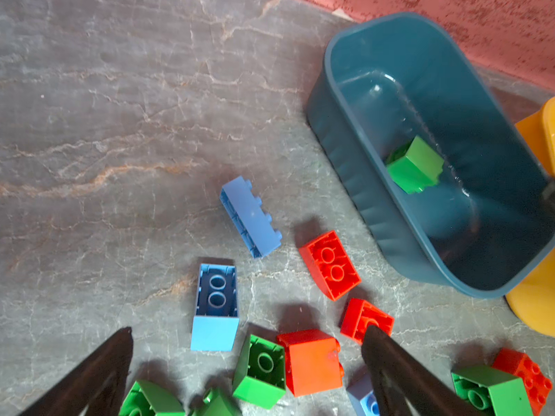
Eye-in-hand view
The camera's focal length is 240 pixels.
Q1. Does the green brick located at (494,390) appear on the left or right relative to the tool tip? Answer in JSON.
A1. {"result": "right"}

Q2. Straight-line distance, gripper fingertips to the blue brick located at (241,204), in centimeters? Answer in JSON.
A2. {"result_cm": 11.2}

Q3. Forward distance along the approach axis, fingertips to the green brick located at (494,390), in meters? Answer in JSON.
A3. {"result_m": 0.048}

